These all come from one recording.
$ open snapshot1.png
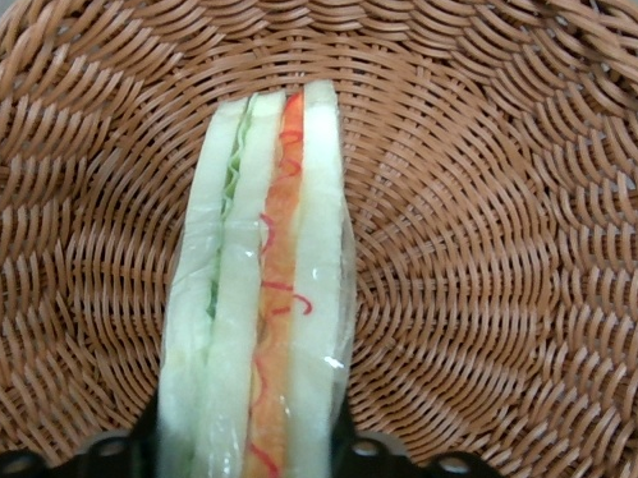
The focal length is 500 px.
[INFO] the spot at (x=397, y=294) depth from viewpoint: 22.5 centimetres
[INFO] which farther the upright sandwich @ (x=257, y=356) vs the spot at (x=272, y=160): the spot at (x=272, y=160)
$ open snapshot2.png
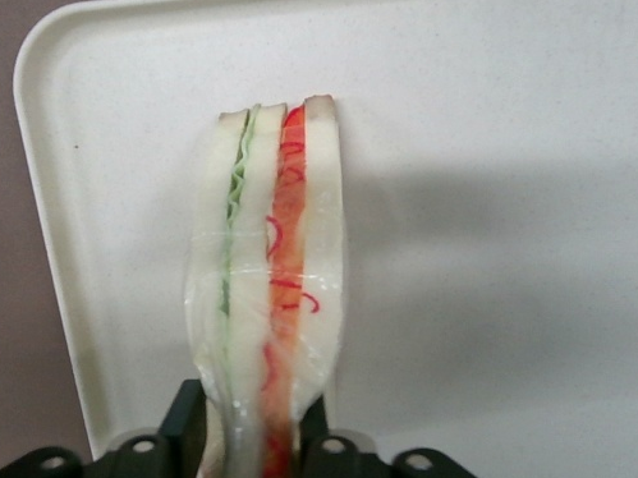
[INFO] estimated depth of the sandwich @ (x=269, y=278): 14.9 centimetres
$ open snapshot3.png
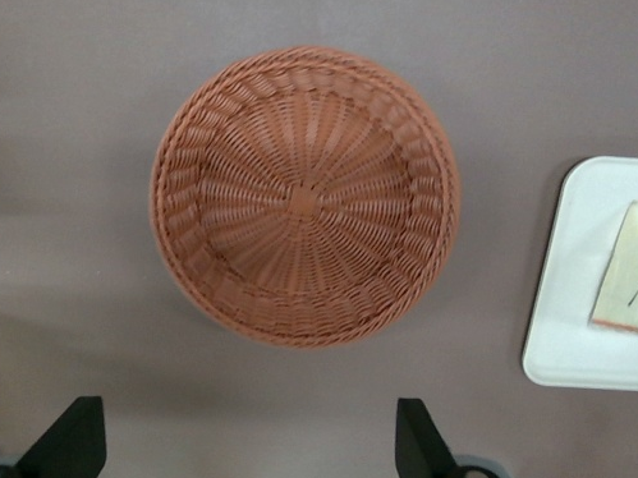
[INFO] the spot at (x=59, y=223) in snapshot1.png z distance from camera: 21.0 centimetres
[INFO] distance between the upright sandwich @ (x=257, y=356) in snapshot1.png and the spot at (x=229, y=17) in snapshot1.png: 13.0 centimetres
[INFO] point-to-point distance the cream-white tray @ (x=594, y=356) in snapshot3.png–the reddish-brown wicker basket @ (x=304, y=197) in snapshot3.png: 38.6 centimetres
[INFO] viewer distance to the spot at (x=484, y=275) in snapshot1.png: 21.6 centimetres
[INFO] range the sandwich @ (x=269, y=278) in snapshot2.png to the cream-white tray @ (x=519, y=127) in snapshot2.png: 12.1 centimetres
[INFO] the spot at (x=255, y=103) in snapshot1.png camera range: 17.1 centimetres
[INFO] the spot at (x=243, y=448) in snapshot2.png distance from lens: 13.7 centimetres
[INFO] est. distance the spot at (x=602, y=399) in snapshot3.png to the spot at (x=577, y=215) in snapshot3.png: 24.1 centimetres
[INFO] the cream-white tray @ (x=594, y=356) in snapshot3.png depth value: 58.9 centimetres
